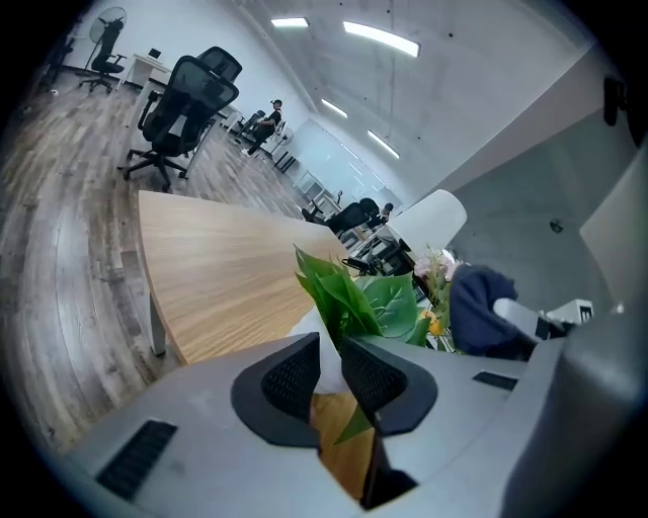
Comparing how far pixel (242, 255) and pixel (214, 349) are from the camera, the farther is pixel (242, 255).
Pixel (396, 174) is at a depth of 4.14 metres.
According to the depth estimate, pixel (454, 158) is 2.51 metres from the camera.
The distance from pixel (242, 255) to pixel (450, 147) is 4.33 metres.
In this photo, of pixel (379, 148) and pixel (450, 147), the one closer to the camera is pixel (450, 147).
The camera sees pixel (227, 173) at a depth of 1.89 metres.
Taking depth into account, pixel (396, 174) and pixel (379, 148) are 1.02 metres apart.
